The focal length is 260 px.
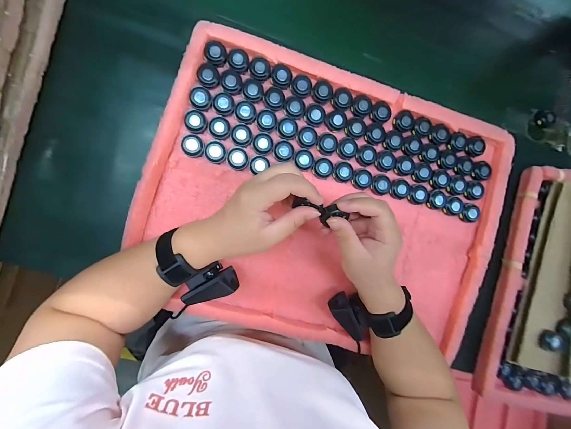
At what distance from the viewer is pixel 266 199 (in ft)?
0.748

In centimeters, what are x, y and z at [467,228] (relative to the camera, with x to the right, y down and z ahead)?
(28.8, 2.2, 40.6)

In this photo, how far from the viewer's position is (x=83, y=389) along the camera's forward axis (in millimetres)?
198

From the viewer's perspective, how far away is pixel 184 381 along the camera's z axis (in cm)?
24.4

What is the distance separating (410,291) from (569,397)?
0.347 meters

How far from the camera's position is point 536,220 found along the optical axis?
0.421 metres

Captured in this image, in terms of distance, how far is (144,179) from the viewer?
0.329 meters

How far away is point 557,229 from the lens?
1.301ft

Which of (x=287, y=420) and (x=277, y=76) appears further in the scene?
(x=277, y=76)

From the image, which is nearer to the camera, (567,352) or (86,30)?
(86,30)

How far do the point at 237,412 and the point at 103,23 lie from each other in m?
0.494

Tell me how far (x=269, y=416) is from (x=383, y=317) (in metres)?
0.165

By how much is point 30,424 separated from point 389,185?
420mm

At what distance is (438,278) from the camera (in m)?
0.405

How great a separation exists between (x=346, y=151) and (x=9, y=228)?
1.525ft

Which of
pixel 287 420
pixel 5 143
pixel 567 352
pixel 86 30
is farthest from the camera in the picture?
pixel 567 352

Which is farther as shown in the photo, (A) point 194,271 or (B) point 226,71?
(B) point 226,71

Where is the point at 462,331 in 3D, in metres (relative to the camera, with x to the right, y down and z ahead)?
(0.271, 0.179, 0.394)

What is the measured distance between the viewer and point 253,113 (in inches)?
13.69

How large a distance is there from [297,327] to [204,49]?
0.399 meters

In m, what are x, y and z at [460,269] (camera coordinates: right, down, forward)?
(0.279, 0.087, 0.408)

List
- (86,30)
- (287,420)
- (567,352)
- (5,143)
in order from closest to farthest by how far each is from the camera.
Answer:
1. (287,420)
2. (5,143)
3. (86,30)
4. (567,352)

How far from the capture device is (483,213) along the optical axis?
40.5 cm
